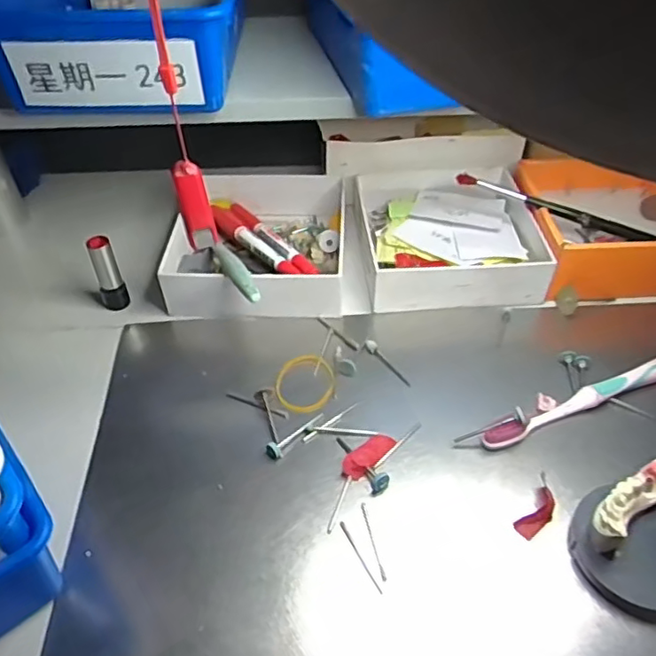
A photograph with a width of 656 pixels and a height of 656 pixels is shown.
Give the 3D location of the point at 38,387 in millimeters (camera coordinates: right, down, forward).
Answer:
(-204, 42, 431)

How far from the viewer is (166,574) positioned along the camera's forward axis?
31.8 centimetres

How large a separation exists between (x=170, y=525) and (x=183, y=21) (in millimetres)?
283

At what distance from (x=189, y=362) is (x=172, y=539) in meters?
0.17

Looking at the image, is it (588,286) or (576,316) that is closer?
(576,316)

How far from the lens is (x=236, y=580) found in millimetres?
317

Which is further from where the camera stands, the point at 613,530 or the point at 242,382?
the point at 242,382

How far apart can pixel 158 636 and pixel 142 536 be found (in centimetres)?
5.5

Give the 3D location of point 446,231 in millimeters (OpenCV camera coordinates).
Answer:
(94, -76, 486)

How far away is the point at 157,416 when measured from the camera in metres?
0.49

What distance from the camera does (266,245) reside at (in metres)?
0.47

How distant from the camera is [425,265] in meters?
0.45

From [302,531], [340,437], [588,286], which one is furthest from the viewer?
[588,286]

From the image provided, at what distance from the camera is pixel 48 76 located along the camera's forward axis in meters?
0.37

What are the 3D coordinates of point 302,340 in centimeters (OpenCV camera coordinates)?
(-1.9, 1.0, 45.6)

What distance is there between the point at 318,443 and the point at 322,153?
10.34 inches

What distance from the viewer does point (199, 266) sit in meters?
0.47

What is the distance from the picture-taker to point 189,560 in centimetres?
32.2

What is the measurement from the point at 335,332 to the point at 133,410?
0.15m

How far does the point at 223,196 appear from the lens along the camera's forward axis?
526mm

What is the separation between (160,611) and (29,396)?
0.647 feet

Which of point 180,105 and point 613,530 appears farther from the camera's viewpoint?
point 180,105

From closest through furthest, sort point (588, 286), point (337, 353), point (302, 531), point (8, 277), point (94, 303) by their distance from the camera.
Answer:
point (302, 531) < point (337, 353) < point (94, 303) < point (8, 277) < point (588, 286)
